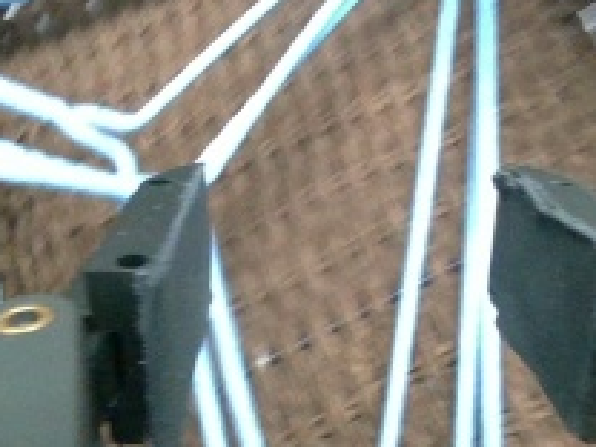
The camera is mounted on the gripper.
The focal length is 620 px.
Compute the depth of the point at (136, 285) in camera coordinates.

7.8cm.

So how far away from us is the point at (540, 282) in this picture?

9.3cm.

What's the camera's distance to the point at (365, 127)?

24.3cm.

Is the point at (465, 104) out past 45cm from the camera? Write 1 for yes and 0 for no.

0

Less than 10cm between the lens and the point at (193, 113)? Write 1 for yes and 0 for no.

0

